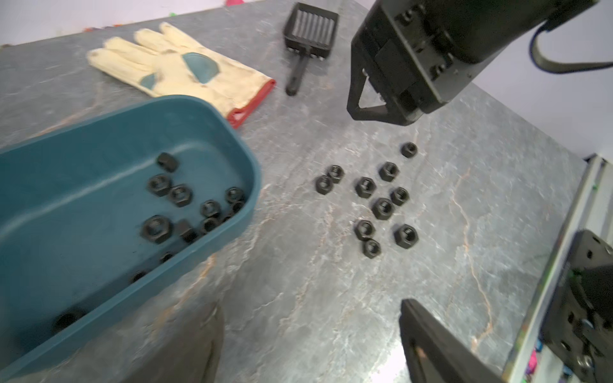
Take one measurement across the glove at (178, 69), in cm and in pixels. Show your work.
True size ≈ 25.2 cm
Edges: (115, 37), (255, 108)
Size in pixels = √((255 - 115)² + (108 - 37)²) = 157 px
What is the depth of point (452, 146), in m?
0.364
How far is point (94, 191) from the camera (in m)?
0.233
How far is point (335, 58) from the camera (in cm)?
43.5
